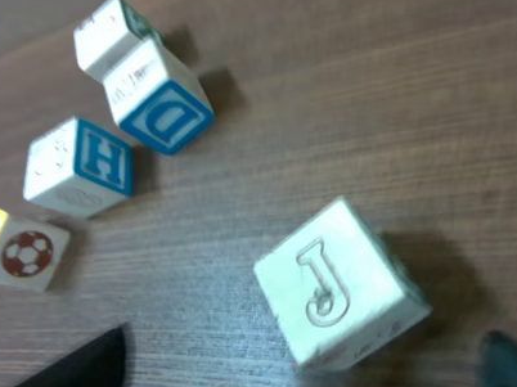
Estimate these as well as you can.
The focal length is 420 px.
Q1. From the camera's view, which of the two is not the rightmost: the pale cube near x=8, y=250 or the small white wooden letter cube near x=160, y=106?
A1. The pale cube.

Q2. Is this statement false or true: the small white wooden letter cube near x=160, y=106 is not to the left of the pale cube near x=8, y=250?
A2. True.

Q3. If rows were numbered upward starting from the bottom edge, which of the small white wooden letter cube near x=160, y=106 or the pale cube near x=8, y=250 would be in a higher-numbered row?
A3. The small white wooden letter cube.

